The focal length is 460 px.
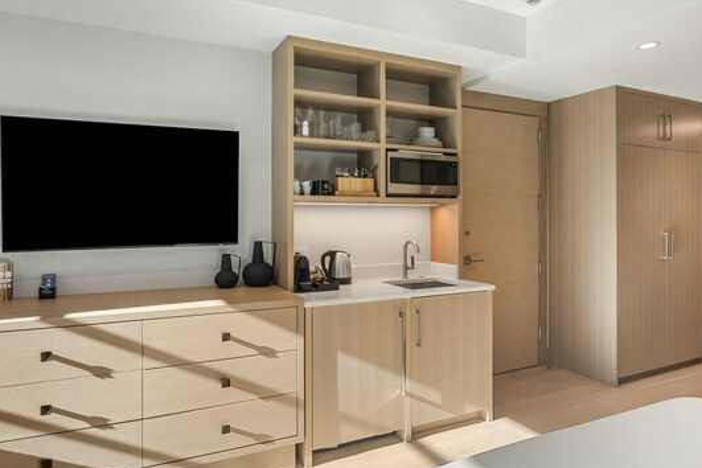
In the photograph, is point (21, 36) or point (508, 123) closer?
point (21, 36)

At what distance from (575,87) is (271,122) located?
2353 mm

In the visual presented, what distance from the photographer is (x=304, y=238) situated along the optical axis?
3.00 metres

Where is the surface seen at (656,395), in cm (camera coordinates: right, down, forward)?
(222, 118, 345)

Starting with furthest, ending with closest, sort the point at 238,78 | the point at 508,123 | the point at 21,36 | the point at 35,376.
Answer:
the point at 508,123, the point at 238,78, the point at 21,36, the point at 35,376

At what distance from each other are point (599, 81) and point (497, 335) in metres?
2.06

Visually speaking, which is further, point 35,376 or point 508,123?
point 508,123

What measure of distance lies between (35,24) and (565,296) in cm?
412

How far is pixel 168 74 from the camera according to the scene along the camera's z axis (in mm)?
2595

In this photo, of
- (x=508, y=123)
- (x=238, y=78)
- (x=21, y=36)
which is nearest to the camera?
(x=21, y=36)

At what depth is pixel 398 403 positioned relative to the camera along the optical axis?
2.66 m

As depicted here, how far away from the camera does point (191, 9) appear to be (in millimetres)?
2253

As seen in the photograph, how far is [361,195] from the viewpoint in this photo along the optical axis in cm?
287

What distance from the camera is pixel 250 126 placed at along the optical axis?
2818mm

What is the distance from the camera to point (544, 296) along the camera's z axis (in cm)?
404

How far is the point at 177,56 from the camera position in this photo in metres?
2.62

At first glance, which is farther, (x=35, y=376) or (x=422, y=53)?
(x=422, y=53)

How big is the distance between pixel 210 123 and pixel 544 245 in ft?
9.65

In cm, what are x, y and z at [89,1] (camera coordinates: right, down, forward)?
(-125, -111, 215)

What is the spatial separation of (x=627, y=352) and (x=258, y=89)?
3.36 m

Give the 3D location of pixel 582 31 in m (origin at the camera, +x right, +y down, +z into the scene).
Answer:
(1.32, -1.16, 2.67)

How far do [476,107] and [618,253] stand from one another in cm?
153

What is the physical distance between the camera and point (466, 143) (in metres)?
3.61
